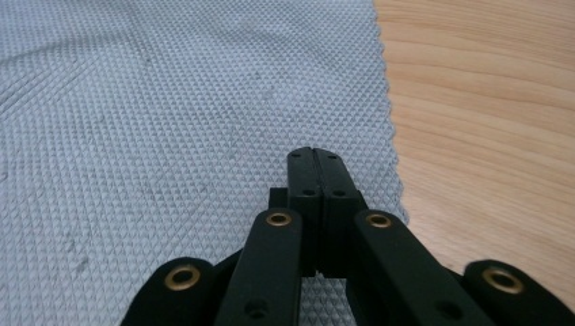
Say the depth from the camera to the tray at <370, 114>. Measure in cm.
I'd need a view that shows the tray, and this one doesn't.

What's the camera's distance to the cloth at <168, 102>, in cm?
Approx. 15.6 centimeters.

